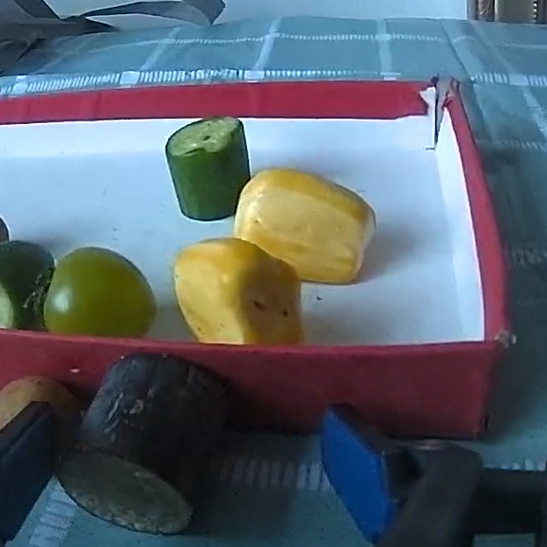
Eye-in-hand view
<question>In the wrist camera's frame, what's the left/right, up/down and forward/back translation from the green tomato at (98,295) to the dark slice at (151,426)? [inches] Roughly is fine. Positive means right and up and forward.</question>
<answer>[1, -1, -2]</answer>
<question>Is the width of the dark slice smaller than 0.5 inches?</question>
<answer>No.</answer>
